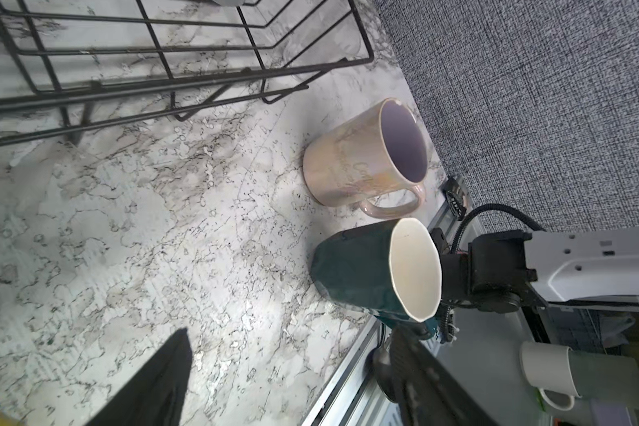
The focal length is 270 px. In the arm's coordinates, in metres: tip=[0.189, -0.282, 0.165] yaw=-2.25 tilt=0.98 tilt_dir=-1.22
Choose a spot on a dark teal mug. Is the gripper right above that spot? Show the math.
Dark teal mug: pixel (364, 271)
Where the gripper would land: (161, 314)
Error right in the image ~ 0.138 m
Error up in the image ~ 0.029 m
Image right, in the arm's axes = (cos(yaw), sin(yaw)) = (cos(-2.25), sin(-2.25)) = (-0.628, -0.778)
Image up, in the arm's axes = (-sin(yaw), cos(yaw)) = (0.778, -0.628)
Move = error right * image right + error up * image up = 0.138 * (-0.628, -0.778) + 0.029 * (0.778, -0.628) = (-0.064, -0.126) m
Goal = tip + move = (0.189, -0.282) + (-0.064, -0.126) = (0.125, -0.408) m
Distance to move = sqrt((-0.064)**2 + (-0.126)**2) = 0.141 m
Lined up (within 0.02 m)? 0.141 >= 0.02, so no
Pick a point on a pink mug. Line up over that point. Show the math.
Pink mug: pixel (356, 165)
Where the gripper would land: (161, 314)
Error right in the image ~ 0.143 m
Error up in the image ~ 0.124 m
Image right, in the arm's axes = (cos(yaw), sin(yaw)) = (cos(-2.25), sin(-2.25)) = (-0.628, -0.778)
Image up, in the arm's axes = (-sin(yaw), cos(yaw)) = (0.778, -0.628)
Move = error right * image right + error up * image up = 0.143 * (-0.628, -0.778) + 0.124 * (0.778, -0.628) = (0.007, -0.189) m
Goal = tip + move = (0.189, -0.282) + (0.007, -0.189) = (0.196, -0.471) m
Distance to move = sqrt(0.007**2 + (-0.189)**2) = 0.189 m
Already lined up (within 0.02 m)? 0.189 >= 0.02, so no
